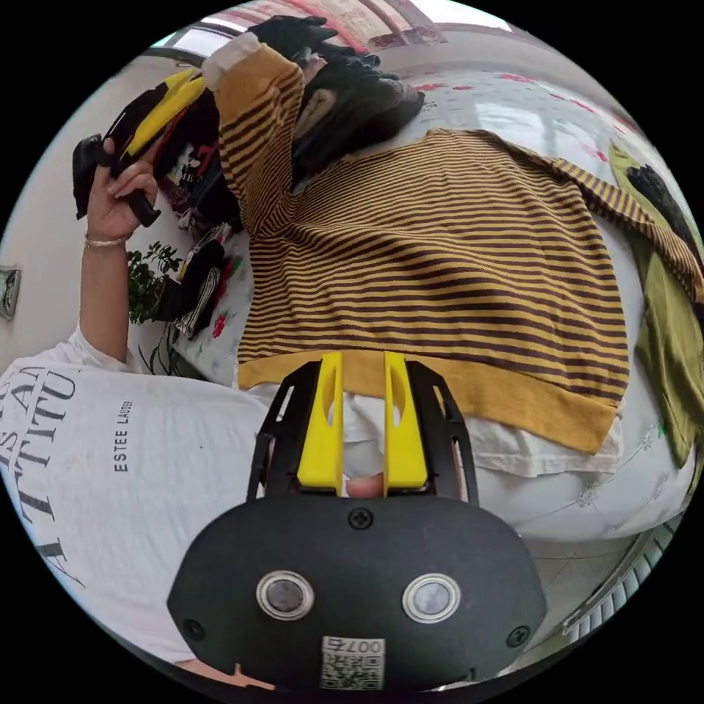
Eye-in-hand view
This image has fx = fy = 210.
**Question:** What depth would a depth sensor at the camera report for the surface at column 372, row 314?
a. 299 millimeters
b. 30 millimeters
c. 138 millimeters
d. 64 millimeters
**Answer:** a

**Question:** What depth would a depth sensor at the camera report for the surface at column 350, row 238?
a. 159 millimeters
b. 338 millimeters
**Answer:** b

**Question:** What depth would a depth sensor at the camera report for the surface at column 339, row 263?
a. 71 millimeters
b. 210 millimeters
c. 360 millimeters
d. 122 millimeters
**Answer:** c

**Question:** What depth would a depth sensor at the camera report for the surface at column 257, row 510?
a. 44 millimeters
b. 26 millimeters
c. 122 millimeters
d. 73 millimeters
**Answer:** a

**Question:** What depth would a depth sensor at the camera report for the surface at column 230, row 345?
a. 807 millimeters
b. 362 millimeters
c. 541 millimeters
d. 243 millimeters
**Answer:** c

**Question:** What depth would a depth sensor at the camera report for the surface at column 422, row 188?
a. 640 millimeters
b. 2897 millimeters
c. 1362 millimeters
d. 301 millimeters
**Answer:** d

